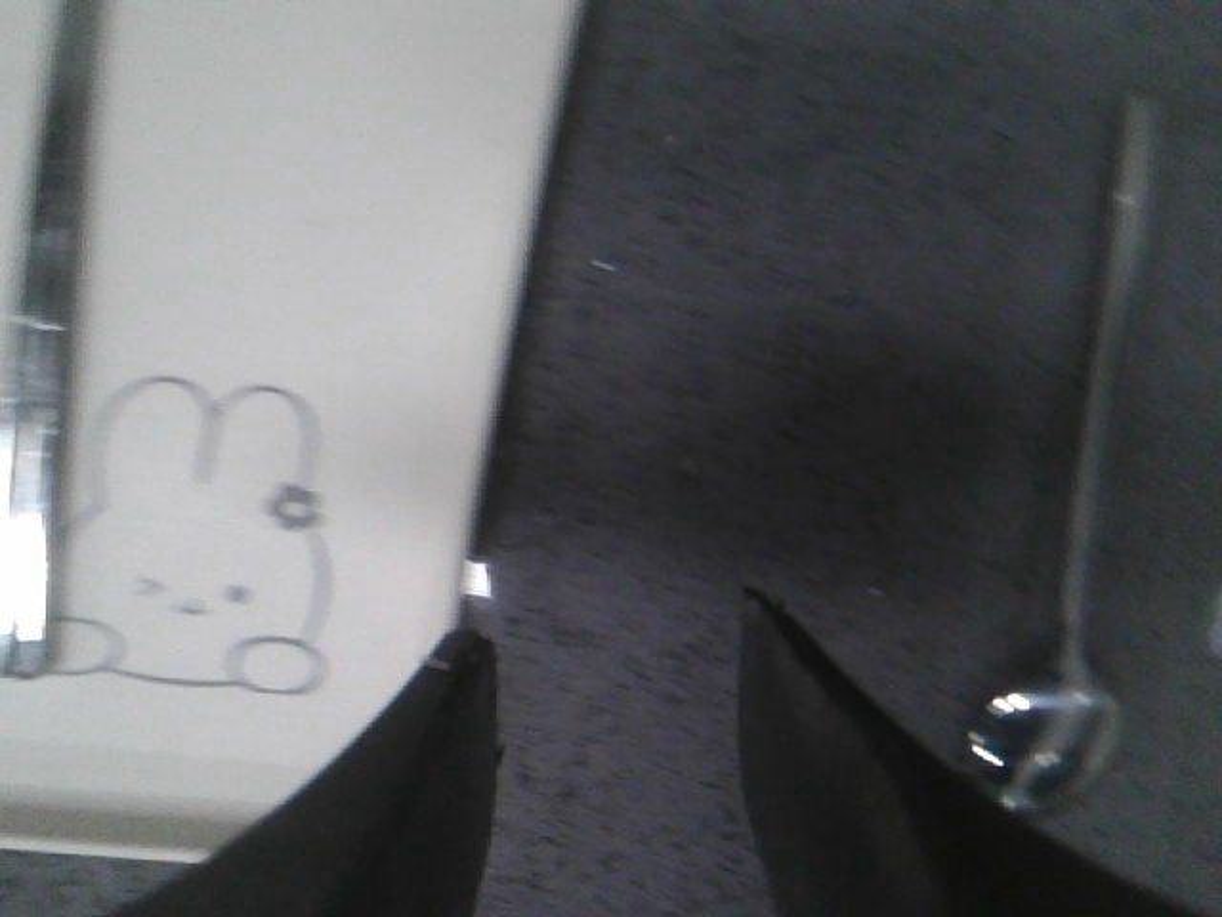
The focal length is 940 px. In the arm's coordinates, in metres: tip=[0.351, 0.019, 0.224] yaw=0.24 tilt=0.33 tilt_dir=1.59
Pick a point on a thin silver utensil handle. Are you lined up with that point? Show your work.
Thin silver utensil handle: at (41, 319)
Where the gripper would land: (590, 552)
Offset right in the image ≈ -0.120 m
Offset up in the image ≈ 0.057 m
Image right, in the arm's axes = (cos(yaw), sin(yaw)) = (cos(0.24), sin(0.24)) = (0.971, 0.238)
Image up, in the arm's axes = (-sin(yaw), cos(yaw)) = (-0.238, 0.971)
Move = offset right × image right + offset up × image up = -0.120 × (0.971, 0.238) + 0.057 × (-0.238, 0.971) = (-0.130, 0.027) m
Target = tip + move = (0.351, 0.019) + (-0.130, 0.027) = (0.221, 0.046) m
Distance to move = √((-0.130)² + 0.027²) = 0.133 m
Lined up (within 0.02 m)? 0.133 ≥ 0.02, so no
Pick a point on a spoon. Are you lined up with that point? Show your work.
Spoon: at (1041, 740)
Where the gripper would land: (590, 552)
Offset right in the image ≈ 0.112 m
Offset up in the image ≈ -0.051 m
Image right, in the arm's axes = (cos(yaw), sin(yaw)) = (cos(0.24), sin(0.24)) = (0.971, 0.238)
Image up, in the arm's axes = (-sin(yaw), cos(yaw)) = (-0.238, 0.971)
Move = offset right × image right + offset up × image up = 0.112 × (0.971, 0.238) + (-0.051) × (-0.238, 0.971) = (0.121, -0.023) m
Target = tip + move = (0.351, 0.019) + (0.121, -0.023) = (0.472, -0.004) m
Distance to move = √(0.121² + (-0.023)²) = 0.123 m
Lined up (within 0.02 m)? 0.123 ≥ 0.02, so no
